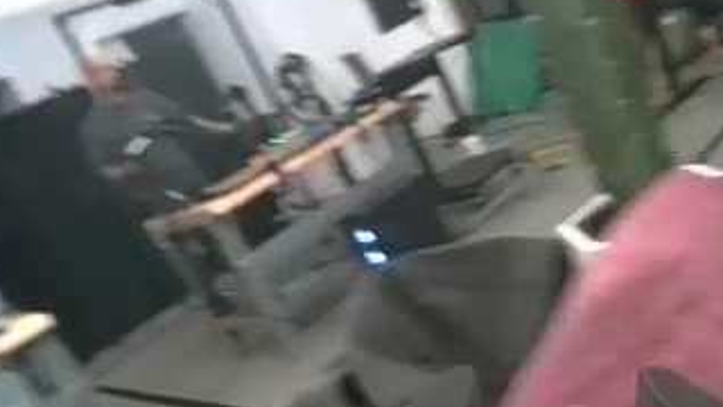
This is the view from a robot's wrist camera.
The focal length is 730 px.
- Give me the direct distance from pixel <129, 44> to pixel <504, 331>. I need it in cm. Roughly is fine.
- Roughly 419 centimetres in a straight line.
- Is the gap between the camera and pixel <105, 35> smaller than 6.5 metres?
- yes
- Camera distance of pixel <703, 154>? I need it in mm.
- About 3390 millimetres.
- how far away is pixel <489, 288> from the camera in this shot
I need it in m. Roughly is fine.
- Estimated at 0.47 metres.
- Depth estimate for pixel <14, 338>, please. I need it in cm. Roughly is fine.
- Roughly 270 centimetres.
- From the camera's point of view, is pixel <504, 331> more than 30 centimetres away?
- yes
